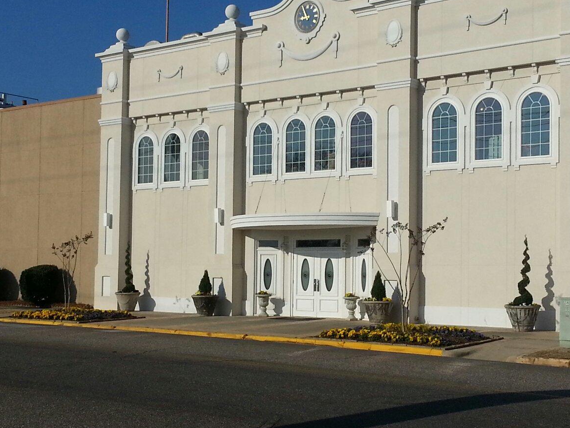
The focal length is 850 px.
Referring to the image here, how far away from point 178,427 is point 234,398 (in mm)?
1622

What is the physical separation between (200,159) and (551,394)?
1764 centimetres

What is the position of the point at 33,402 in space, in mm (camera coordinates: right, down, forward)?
(-3099, 2314, 10402)

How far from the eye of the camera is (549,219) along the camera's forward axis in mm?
20254

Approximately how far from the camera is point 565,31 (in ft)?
65.4

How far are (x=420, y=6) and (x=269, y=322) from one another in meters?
9.17

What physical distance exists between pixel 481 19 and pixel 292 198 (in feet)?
23.6

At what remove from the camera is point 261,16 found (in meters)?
25.5

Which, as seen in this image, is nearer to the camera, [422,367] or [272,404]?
[272,404]

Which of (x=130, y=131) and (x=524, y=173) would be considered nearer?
(x=524, y=173)

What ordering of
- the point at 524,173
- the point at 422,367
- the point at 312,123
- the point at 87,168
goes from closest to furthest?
1. the point at 422,367
2. the point at 524,173
3. the point at 312,123
4. the point at 87,168

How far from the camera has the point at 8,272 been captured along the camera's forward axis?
1258 inches

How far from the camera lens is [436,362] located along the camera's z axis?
47.1 feet

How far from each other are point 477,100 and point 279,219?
20.0 feet

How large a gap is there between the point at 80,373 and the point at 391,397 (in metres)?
4.90

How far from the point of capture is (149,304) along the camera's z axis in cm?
2745

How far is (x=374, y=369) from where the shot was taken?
13411 millimetres

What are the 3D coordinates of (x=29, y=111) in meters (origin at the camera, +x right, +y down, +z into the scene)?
(-9.52, -3.83, 31.63)

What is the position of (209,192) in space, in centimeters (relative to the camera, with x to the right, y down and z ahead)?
(-231, -65, 2600)

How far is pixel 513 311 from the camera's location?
1979cm

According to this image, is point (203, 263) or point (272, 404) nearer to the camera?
point (272, 404)

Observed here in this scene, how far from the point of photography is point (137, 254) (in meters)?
28.0

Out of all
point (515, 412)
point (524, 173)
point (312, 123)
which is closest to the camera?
point (515, 412)
